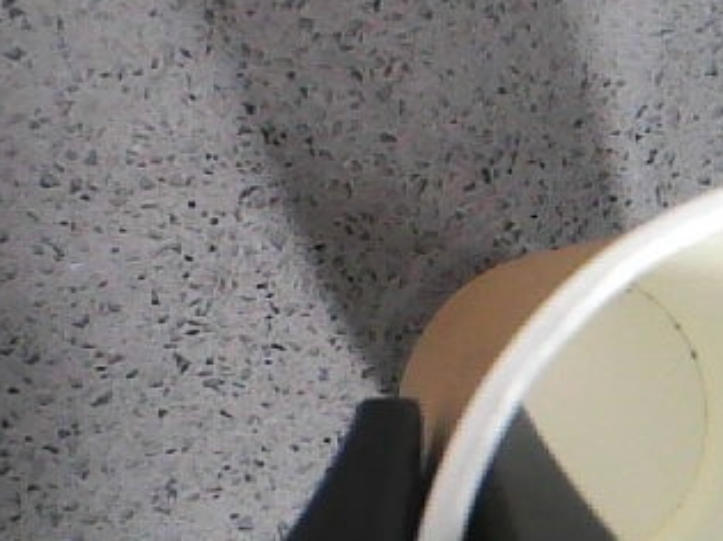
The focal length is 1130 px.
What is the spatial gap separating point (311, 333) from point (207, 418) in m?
0.03

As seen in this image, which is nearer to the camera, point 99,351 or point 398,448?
point 398,448

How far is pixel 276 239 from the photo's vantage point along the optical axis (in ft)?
0.75

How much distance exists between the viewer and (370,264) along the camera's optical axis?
0.751 feet

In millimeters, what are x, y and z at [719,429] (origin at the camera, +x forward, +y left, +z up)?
(194, -62, -28)

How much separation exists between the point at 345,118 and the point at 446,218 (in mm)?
29

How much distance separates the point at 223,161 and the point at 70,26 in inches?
1.55

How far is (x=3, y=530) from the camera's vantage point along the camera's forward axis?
0.755 feet

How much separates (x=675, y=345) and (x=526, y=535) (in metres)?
0.12

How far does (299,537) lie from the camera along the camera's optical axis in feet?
0.29

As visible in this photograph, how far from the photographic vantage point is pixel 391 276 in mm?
229

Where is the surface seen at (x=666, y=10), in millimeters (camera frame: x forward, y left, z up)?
(225, -62, 53)

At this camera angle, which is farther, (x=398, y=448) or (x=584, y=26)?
(x=584, y=26)

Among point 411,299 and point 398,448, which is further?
point 411,299

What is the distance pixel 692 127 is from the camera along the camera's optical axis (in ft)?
0.75

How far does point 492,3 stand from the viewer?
0.737ft

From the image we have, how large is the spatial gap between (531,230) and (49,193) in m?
0.10

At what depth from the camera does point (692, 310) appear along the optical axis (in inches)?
7.52

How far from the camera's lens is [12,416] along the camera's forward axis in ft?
0.75

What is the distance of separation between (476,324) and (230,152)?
0.07 m

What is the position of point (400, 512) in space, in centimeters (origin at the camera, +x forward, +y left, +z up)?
(9.2, -0.3, -1.9)
